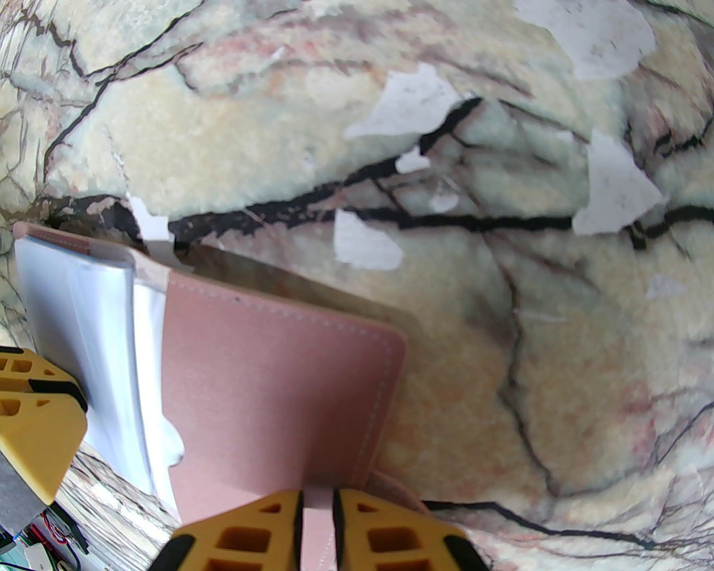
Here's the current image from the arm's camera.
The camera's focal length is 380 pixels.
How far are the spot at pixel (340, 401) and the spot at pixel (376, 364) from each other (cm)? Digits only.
1.3
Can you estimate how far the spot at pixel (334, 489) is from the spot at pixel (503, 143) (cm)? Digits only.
8.7
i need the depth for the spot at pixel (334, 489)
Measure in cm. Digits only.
8.4
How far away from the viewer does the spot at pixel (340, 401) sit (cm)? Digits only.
8.2
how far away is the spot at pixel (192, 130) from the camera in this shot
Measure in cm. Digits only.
8.3
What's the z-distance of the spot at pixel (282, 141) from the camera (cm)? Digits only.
7.6
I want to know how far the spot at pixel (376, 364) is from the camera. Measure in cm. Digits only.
7.8
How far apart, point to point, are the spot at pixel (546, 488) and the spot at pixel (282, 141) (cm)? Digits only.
10.8
